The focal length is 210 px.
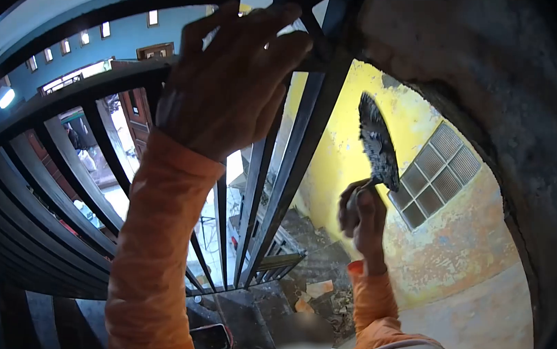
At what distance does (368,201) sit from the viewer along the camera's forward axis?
0.282 meters

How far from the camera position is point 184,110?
5.46 inches

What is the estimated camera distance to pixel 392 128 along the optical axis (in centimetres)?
134.2

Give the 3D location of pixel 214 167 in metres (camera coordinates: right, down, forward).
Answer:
(-0.057, -0.007, 0.184)

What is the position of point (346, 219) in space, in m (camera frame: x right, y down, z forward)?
(0.116, 0.075, 0.343)

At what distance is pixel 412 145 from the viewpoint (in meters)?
1.229

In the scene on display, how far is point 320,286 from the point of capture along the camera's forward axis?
1.826 meters

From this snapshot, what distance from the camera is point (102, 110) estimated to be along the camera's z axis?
0.144m

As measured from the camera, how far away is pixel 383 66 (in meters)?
0.167

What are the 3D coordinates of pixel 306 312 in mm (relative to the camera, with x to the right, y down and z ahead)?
(267, 1203, 1568)

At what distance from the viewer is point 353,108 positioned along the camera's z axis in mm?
1635

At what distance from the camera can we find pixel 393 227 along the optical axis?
4.980 feet
